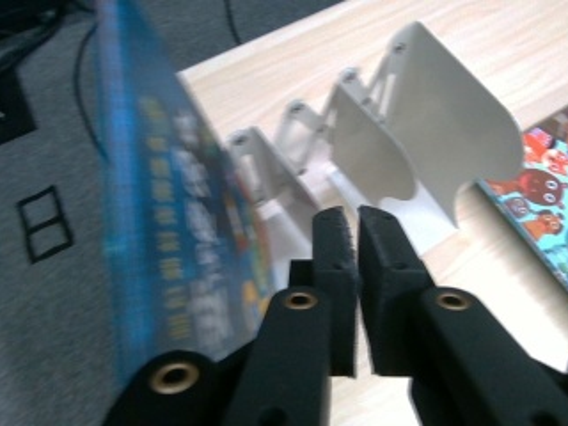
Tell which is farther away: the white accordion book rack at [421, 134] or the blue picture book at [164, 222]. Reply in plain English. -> The white accordion book rack is deeper.
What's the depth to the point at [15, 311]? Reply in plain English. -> 41.7 inches, roughly.
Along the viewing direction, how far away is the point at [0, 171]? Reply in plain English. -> Roughly 47.8 inches.
